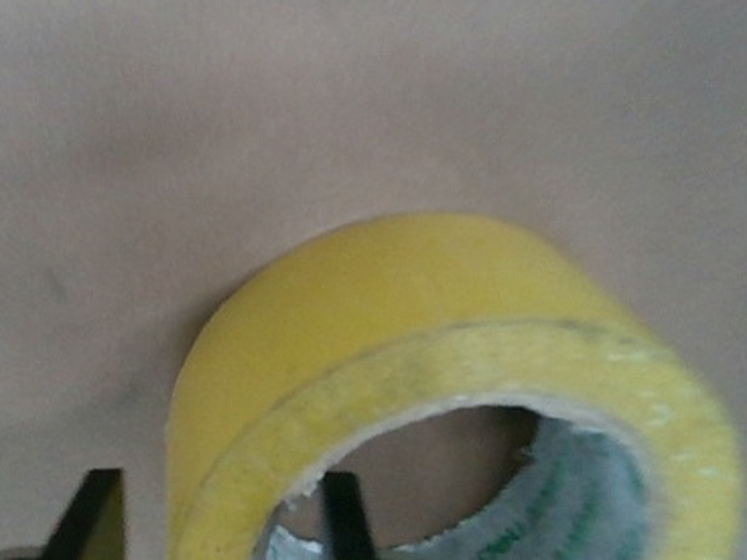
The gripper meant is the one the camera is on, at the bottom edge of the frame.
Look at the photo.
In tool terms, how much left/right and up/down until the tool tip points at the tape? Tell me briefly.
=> Go 31 mm right and 54 mm up.
